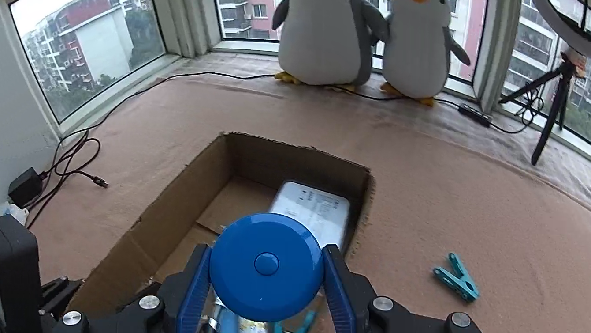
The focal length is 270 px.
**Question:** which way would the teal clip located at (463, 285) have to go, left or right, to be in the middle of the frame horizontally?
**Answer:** left

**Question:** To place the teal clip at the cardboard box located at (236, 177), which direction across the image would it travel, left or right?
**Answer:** left

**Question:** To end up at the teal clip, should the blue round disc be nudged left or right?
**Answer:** right

